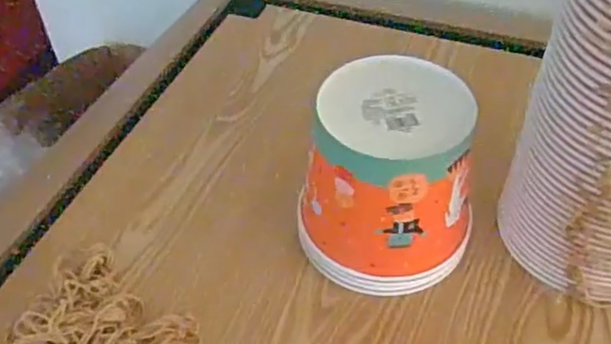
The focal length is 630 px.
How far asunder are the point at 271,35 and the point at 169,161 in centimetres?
24.5

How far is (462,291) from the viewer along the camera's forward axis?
1.876 ft

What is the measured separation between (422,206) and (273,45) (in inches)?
15.45

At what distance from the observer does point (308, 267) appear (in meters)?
0.588

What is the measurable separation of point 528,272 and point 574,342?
0.246 feet

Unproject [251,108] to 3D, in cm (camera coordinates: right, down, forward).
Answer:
(-6.2, -7.4, 73.5)

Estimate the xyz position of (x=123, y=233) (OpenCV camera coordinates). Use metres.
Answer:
(-0.178, 0.060, 0.619)

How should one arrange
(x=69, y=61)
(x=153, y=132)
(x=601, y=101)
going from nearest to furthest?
(x=601, y=101)
(x=153, y=132)
(x=69, y=61)

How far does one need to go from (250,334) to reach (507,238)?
25.7cm

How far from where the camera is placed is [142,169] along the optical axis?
2.216ft

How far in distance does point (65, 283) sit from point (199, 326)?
118mm

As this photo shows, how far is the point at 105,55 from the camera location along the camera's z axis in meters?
1.182

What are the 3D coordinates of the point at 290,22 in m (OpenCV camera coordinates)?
(-0.020, -0.201, 0.851)

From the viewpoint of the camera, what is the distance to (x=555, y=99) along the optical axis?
0.486 meters

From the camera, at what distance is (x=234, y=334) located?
1.780 ft

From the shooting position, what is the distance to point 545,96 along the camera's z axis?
0.504m

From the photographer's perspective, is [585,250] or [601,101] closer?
[601,101]

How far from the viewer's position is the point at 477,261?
0.597 metres

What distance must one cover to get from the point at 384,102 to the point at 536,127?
0.128 m

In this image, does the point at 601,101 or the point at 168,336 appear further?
the point at 168,336

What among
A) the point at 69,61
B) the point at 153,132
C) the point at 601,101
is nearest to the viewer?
the point at 601,101

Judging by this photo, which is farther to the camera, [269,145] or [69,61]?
[69,61]

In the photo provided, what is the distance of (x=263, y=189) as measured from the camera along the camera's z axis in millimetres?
662
